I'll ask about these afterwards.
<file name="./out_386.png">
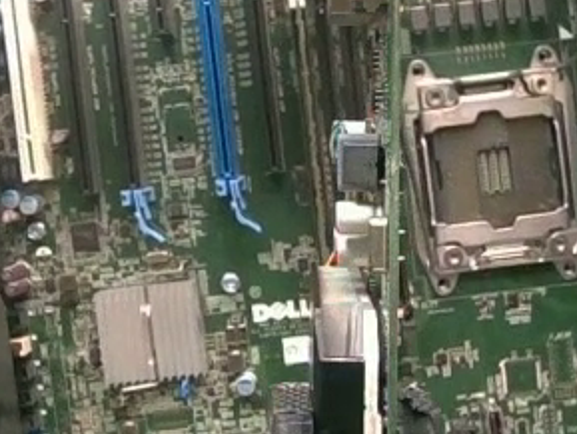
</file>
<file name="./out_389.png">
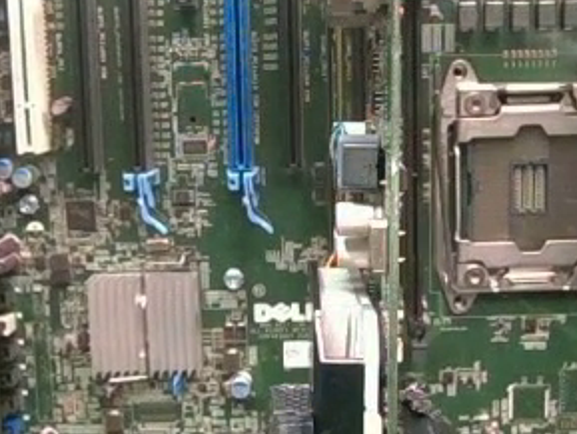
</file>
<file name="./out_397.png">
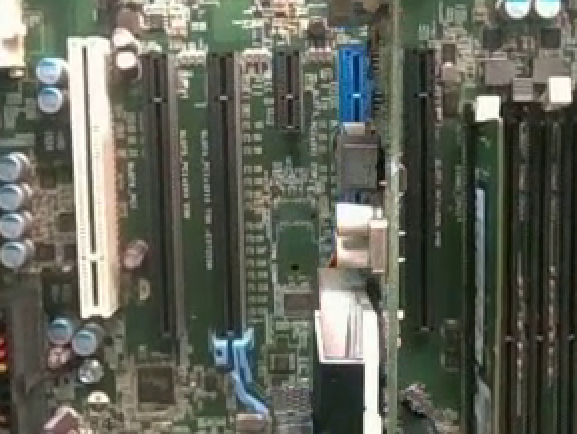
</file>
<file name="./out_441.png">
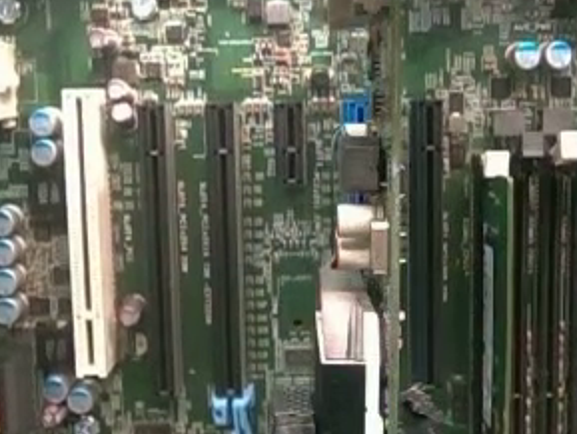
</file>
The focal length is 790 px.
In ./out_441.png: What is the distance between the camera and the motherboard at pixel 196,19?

0.236 meters.

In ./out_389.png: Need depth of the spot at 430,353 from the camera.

Roughly 0.331 meters.

